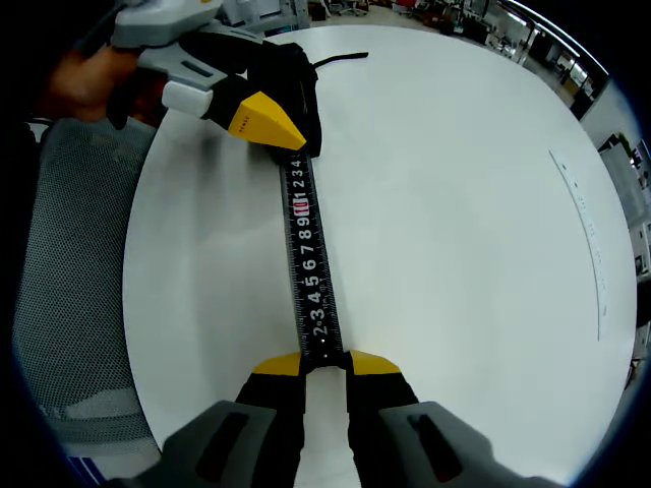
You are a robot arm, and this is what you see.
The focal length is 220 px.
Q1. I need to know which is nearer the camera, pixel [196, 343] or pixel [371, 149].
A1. Of pixel [196, 343] and pixel [371, 149], the shallower in depth is pixel [196, 343].

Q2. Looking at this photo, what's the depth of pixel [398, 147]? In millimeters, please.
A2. From the lens, pixel [398, 147] is about 164 millimetres away.

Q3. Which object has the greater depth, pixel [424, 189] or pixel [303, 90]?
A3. Ranking pixel [424, 189] and pixel [303, 90] by depth, the farther comes out as pixel [424, 189].

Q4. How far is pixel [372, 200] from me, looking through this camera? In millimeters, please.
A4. Pixel [372, 200] lies at roughly 151 millimetres from the camera.

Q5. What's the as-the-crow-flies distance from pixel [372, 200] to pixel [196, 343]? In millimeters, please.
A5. The straight-line distance between pixel [372, 200] and pixel [196, 343] is 172 millimetres.

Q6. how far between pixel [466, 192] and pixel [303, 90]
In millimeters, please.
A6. The estimated distance from pixel [303, 90] to pixel [466, 192] is 148 millimetres.

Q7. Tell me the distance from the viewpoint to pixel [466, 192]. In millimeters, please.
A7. The distance between the camera and pixel [466, 192] comes out to 150 millimetres.

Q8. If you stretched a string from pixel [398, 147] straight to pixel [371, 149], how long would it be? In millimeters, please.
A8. Taking depth into account, pixel [398, 147] and pixel [371, 149] are 24 millimetres apart.

